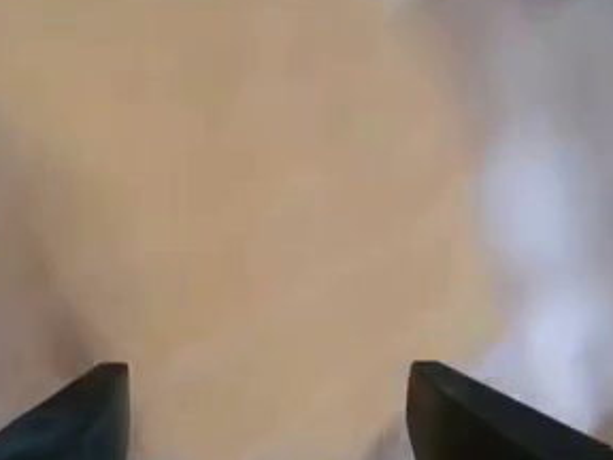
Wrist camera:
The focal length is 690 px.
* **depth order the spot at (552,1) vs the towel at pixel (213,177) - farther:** spot at (552,1)
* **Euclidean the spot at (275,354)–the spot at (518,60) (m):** 0.276
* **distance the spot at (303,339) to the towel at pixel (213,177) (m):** 0.067
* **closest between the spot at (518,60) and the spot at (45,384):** spot at (45,384)
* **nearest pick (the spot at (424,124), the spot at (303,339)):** spot at (303,339)
